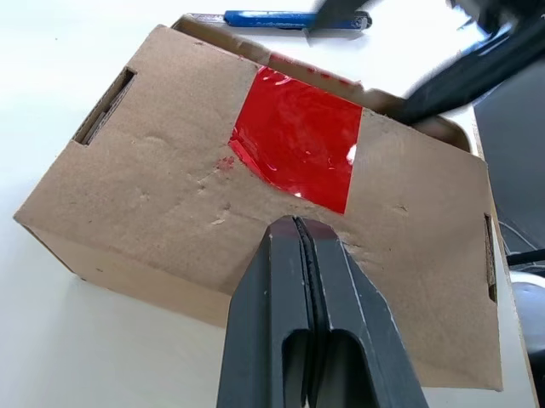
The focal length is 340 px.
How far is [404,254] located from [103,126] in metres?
0.10

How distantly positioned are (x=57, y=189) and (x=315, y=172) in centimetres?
8.0

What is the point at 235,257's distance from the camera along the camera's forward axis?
0.10 m

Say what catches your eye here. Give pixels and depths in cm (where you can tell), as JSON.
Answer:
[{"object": "blue cutter", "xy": [294, 19]}, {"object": "tape", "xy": [297, 141], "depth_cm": 11.9}]

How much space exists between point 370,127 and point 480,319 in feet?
0.25

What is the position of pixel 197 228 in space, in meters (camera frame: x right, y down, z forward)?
(-0.022, 0.007, 0.098)

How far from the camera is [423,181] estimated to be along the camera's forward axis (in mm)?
125

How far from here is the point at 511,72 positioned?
0.12 metres

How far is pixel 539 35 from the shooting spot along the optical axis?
4.66 inches

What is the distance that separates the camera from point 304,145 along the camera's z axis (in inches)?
4.69

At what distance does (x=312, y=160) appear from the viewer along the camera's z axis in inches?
4.63

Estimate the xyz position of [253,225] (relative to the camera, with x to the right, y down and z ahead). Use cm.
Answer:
(-0.6, 0.6, 10.3)

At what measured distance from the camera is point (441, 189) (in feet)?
0.41

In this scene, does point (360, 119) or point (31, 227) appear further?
point (360, 119)

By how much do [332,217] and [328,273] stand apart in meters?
0.04

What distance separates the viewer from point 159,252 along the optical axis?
0.09 metres
